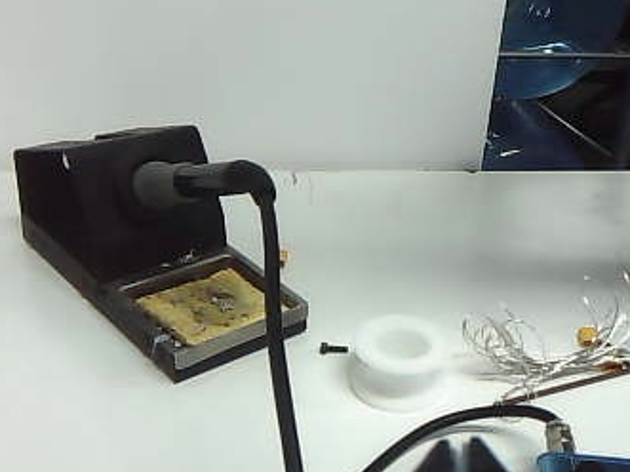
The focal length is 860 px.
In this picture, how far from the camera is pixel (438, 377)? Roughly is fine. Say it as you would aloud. four hundred two millimetres
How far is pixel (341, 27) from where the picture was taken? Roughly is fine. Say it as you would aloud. six hundred twenty-four millimetres
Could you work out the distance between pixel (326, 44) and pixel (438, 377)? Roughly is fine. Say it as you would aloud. three hundred nine millimetres
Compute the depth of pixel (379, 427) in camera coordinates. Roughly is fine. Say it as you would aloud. three hundred seventy-eight millimetres
